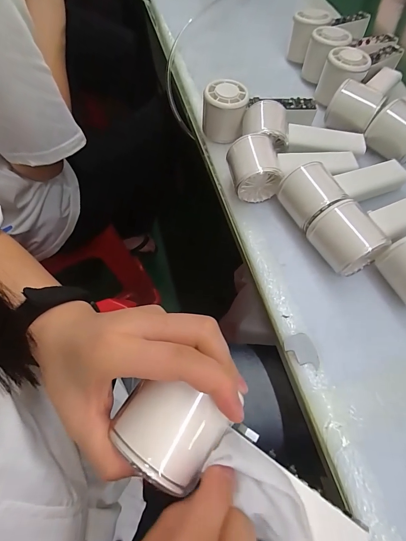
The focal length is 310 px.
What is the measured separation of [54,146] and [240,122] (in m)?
0.264

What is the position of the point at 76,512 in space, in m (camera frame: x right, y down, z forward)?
(-0.085, 0.164, 0.209)

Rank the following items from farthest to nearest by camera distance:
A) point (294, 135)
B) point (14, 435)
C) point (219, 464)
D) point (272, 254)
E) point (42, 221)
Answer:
point (42, 221), point (294, 135), point (272, 254), point (14, 435), point (219, 464)

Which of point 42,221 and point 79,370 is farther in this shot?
point 42,221

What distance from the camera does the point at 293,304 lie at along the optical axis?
306 mm

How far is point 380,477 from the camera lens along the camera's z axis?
0.238 meters

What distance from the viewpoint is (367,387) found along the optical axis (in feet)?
0.879

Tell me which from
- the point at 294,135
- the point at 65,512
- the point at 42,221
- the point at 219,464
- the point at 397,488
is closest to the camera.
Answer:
the point at 219,464

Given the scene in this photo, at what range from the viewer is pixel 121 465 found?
0.157m

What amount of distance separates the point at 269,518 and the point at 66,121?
47.0 cm

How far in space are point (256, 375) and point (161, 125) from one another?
3.207 ft

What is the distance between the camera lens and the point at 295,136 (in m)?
0.385

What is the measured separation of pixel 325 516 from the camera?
0.546ft

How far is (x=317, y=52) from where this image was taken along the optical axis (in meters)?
0.445

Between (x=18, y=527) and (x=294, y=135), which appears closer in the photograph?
(x=18, y=527)

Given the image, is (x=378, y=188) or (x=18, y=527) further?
(x=378, y=188)

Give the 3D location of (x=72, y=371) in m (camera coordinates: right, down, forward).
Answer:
(-0.070, 0.054, 0.166)

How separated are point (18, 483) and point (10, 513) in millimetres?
20

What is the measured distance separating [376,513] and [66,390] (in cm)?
24.0

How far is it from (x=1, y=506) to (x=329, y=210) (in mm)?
330

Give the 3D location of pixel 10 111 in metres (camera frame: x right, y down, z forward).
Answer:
(-0.234, -0.194, 0.370)

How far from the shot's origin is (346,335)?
288 mm

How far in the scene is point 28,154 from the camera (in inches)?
16.63
